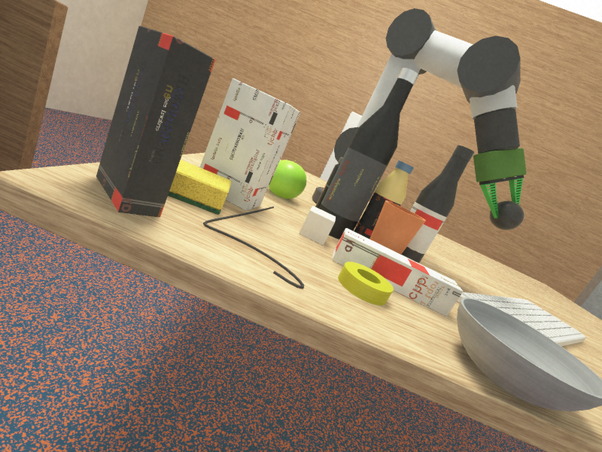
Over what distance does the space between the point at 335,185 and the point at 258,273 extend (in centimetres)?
29.7

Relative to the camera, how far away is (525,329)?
399mm

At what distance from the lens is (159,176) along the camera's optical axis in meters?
0.321

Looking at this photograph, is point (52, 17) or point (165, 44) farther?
point (52, 17)

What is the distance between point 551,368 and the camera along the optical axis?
36.8cm

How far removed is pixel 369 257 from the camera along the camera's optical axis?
45.2 cm

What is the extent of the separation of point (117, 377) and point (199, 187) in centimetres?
76.1

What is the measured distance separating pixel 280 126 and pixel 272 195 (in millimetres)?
229

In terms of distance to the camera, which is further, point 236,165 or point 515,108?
point 515,108

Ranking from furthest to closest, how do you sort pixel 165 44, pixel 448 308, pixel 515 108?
pixel 515 108 > pixel 448 308 > pixel 165 44

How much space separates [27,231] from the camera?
1.291 metres

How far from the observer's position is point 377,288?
37.6cm

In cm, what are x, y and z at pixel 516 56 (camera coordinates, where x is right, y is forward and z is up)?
(36.3, 55.4, 28.5)

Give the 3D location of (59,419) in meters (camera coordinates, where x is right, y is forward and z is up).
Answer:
(-0.541, 0.738, -0.435)

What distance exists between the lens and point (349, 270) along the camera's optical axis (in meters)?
0.394

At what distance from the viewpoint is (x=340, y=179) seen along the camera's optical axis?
57.0cm

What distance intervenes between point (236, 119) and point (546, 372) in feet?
1.492

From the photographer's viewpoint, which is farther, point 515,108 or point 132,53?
point 515,108

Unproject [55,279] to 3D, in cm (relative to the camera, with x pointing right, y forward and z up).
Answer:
(-83.8, 112.1, -18.3)

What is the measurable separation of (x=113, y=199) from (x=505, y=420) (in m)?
0.430

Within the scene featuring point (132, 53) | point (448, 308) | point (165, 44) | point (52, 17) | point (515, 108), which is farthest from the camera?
point (52, 17)

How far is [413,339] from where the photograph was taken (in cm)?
34.2

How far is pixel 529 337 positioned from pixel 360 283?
0.219m
